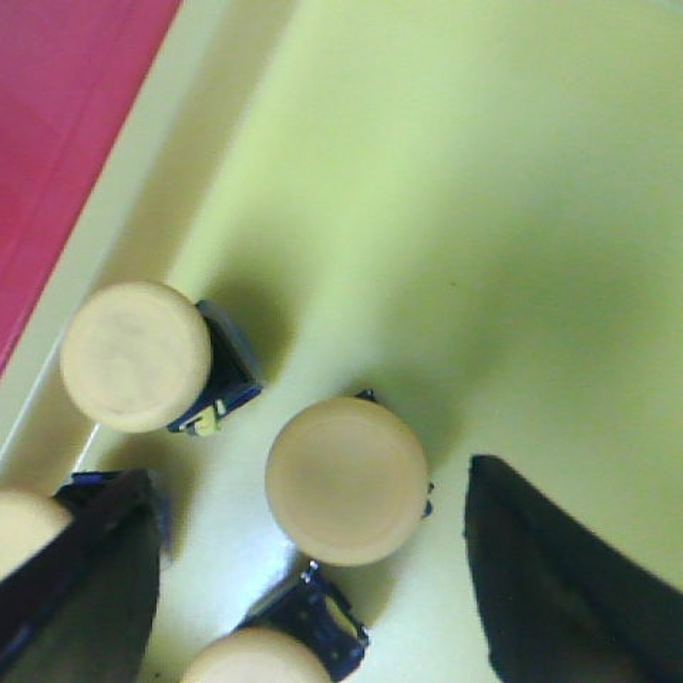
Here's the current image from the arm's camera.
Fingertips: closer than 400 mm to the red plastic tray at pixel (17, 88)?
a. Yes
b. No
a.
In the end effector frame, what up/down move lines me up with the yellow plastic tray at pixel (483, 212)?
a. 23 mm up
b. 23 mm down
a.
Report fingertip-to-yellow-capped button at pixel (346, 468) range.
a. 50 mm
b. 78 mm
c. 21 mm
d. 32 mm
a.
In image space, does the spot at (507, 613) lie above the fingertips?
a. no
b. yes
a.
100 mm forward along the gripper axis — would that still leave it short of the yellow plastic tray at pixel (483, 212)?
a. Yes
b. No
a.
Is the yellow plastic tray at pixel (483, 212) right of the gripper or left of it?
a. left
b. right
b.
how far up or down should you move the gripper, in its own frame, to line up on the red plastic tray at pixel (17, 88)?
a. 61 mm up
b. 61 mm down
a.
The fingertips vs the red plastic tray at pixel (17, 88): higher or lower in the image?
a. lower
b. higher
a.
